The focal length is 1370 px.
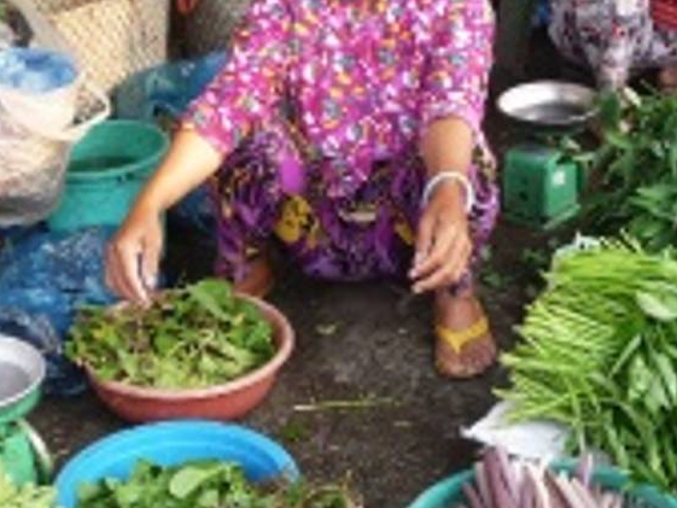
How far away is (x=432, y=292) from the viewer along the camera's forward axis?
3.88m

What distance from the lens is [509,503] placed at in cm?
264

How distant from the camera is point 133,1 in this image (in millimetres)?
4616

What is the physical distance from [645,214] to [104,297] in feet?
4.73

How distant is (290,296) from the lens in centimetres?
403

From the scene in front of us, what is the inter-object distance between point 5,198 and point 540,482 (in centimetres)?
175

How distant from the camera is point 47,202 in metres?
3.79

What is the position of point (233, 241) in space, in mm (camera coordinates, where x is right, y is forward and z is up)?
(-285, 3754, 32)

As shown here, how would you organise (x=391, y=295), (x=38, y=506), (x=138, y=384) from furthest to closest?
(x=391, y=295) > (x=138, y=384) > (x=38, y=506)

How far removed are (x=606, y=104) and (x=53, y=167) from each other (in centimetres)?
165

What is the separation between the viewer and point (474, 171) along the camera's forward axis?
350cm

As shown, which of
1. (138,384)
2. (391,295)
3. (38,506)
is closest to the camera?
(38,506)

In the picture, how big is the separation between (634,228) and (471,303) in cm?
47

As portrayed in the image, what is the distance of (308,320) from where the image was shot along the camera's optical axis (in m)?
3.90

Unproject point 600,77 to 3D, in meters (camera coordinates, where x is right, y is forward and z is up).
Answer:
(0.90, 4.76, 0.60)

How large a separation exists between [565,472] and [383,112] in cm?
118

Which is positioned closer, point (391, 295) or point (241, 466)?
point (241, 466)

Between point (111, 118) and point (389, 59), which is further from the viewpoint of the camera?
point (111, 118)

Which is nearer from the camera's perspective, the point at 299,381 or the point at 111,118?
the point at 299,381

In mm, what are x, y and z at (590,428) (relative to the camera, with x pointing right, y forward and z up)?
(546, 2948, -379)

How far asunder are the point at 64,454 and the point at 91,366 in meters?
0.24

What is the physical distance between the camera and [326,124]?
12.0 feet

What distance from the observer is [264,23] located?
11.6 ft
